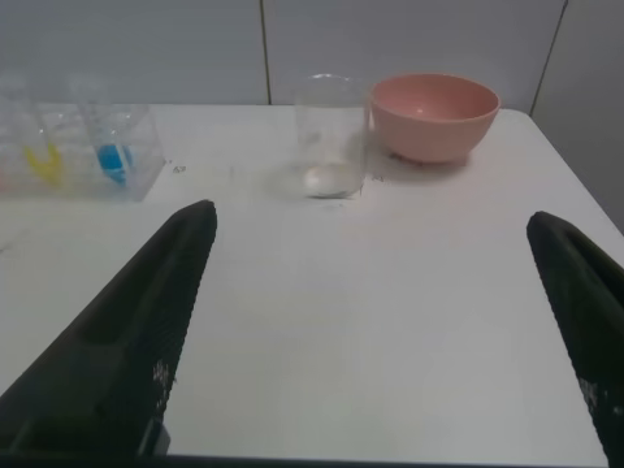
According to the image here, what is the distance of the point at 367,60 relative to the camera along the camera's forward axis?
59.7 centimetres

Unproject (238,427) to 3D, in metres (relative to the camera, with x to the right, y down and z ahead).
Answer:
(-0.045, 0.119, 0.261)

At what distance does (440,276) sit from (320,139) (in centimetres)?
17.5

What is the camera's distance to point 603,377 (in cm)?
8.1

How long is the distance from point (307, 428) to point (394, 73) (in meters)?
0.510

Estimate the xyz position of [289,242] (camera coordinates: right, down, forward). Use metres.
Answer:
(-0.020, 0.008, 0.396)

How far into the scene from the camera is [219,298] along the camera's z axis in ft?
1.133

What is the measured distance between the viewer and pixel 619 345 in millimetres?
77

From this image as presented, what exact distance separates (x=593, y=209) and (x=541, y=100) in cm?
26.5

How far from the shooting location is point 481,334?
0.306m

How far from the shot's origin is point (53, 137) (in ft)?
1.488

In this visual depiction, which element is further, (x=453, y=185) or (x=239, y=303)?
(x=453, y=185)

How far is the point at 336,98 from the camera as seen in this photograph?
17.49 inches

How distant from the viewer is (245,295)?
0.347m

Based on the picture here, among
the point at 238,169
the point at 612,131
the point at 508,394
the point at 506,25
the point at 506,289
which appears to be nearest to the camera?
the point at 508,394

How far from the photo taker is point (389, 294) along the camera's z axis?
1.120 ft

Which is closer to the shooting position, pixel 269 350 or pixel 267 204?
pixel 269 350

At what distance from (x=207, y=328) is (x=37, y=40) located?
0.545 m

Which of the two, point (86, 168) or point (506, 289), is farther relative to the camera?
point (86, 168)

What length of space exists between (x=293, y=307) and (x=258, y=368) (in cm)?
5.9

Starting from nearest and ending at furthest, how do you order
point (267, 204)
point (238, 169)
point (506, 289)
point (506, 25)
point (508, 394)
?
1. point (508, 394)
2. point (506, 289)
3. point (267, 204)
4. point (238, 169)
5. point (506, 25)

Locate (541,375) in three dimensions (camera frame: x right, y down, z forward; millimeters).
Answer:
(158, 97, 278)

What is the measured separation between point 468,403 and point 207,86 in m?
0.560
